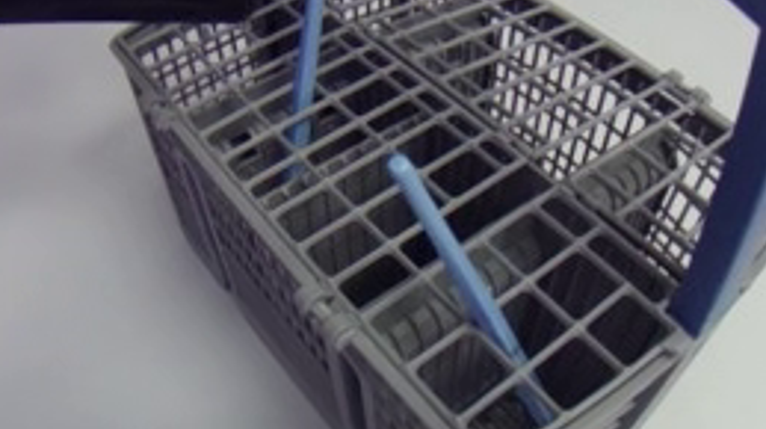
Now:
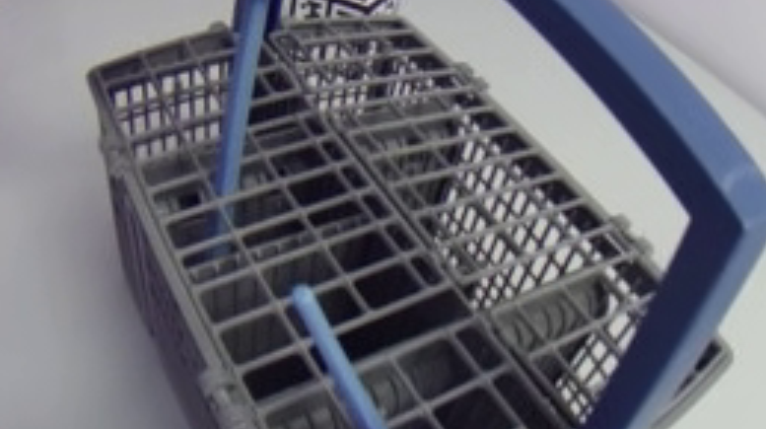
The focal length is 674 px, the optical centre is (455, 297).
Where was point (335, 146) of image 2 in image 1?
[378, 54]
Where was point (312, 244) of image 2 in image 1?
[377, 148]
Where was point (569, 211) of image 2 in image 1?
[619, 75]
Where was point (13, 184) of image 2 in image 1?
[65, 167]
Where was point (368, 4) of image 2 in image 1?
out of view
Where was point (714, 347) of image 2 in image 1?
out of view
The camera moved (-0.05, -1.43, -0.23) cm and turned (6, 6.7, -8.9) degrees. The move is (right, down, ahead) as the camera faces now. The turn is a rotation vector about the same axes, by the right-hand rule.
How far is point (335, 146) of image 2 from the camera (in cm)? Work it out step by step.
Same point in image 1: (378, 54)
Lens distortion: too large to triangulate
Estimated depth ≈ 22.5 cm
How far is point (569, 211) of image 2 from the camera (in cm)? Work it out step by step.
Same point in image 1: (619, 75)
Lens distortion: too large to triangulate
Estimated depth ≈ 23.7 cm
